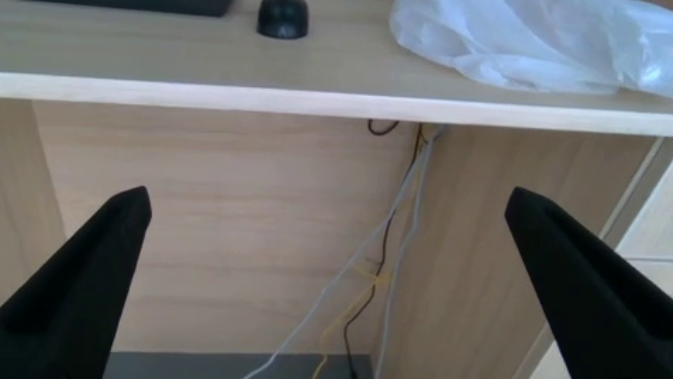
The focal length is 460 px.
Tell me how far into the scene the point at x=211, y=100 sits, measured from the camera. 34.7 cm
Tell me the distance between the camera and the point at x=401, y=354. 99.7 cm
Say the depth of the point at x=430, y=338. 86.2 cm
